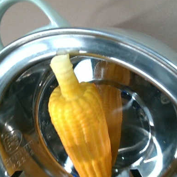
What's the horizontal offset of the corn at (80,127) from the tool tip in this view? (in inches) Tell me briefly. Looks like 0.1in right.
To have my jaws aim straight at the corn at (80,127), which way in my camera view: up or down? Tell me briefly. Shift up, then it points at the corn at (80,127).
